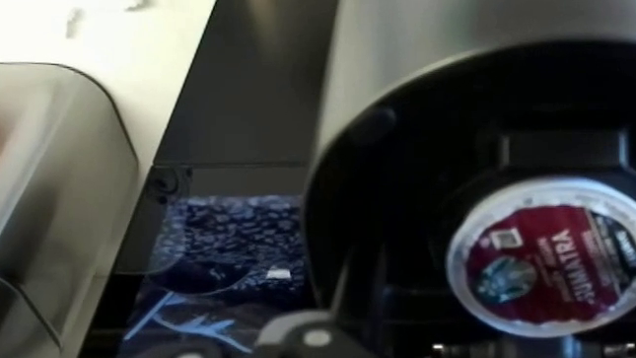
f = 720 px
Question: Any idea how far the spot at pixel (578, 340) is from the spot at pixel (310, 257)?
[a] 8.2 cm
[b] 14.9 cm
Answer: a

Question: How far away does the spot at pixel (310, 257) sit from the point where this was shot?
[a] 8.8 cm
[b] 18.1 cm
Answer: b

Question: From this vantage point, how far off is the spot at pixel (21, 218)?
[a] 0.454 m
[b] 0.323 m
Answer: a

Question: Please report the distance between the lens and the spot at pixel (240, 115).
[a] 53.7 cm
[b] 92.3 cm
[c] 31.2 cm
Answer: c

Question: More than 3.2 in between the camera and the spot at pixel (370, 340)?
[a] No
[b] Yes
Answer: b

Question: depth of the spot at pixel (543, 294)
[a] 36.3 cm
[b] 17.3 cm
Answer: b

